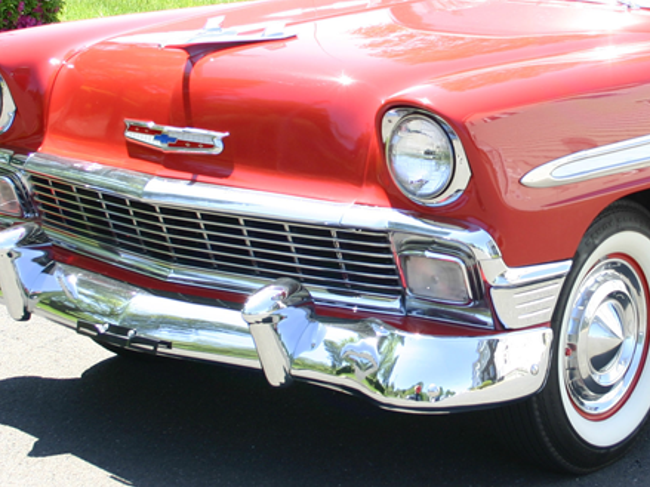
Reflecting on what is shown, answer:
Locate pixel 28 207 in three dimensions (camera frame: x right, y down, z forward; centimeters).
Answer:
(-87, -11, 408)

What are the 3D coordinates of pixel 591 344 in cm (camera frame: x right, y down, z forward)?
(71, 27, 352)

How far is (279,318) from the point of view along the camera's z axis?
328 centimetres

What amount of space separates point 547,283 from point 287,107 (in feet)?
2.59

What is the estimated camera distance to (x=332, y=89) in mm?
3380

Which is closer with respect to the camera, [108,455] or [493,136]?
[493,136]

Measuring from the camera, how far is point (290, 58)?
3.59 metres

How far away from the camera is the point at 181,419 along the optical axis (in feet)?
13.3

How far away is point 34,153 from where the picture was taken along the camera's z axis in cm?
392

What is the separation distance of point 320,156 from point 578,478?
1.14 meters

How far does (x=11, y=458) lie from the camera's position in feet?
12.5

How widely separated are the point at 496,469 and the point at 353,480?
40cm

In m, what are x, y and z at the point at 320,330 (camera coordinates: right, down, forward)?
(-0.01, 0.21, 3.25)

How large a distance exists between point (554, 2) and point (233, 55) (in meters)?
1.09

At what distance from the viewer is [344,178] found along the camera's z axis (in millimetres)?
3285

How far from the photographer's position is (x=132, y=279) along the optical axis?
3.75 metres

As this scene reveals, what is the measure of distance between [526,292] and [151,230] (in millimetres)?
1061

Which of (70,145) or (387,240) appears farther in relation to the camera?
(70,145)

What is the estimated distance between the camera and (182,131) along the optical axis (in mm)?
3550

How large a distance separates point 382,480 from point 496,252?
0.81m
